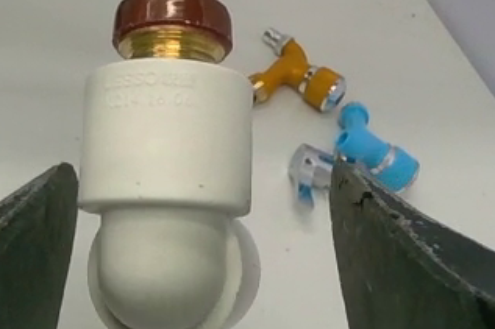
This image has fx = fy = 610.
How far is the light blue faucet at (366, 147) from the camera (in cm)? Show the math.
True size ≈ 8.9 cm
Edges: (339, 119), (406, 188)
Size in the image = √((406 - 339)² + (188 - 119)²) = 96 px
Depth = focal length × true size / size in the image = 610 × 8.9 / 96 = 56.6 cm
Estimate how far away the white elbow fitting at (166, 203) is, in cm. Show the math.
True size ≈ 3.3 cm
Edges: (83, 207), (249, 201)
Size in the image = √((249 - 83)² + (207 - 201)²) = 166 px
Depth = focal length × true size / size in the image = 610 × 3.3 / 166 = 12.1 cm
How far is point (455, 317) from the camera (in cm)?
7.4
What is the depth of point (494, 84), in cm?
74.1
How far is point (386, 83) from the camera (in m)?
0.670
